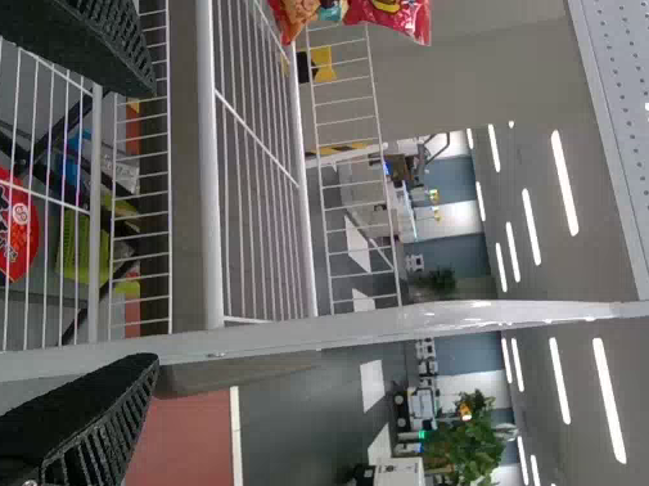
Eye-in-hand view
<question>hey which is further back, the surface at <149, 28> or the surface at <571, 109></question>
<answer>surface at <571, 109></answer>
<question>How much farther from the camera is the surface at <510, 25> than the surface at <151, 163>? (Unit: centimeters)</question>
<answer>97</answer>
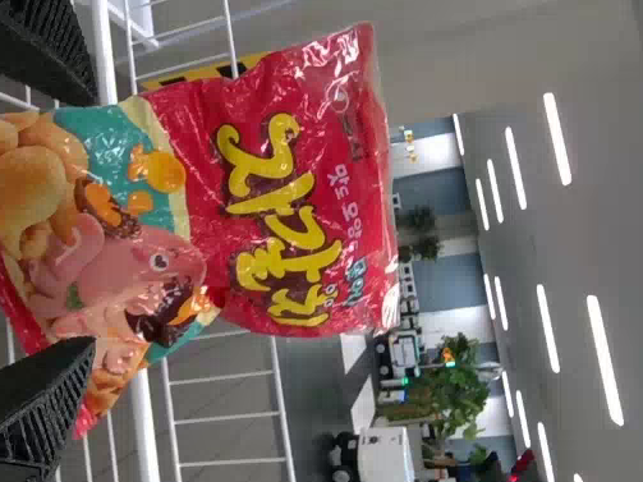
<question>hey which is further back, the surface at <12, 242> or the surface at <298, 114></question>
<answer>surface at <298, 114></answer>
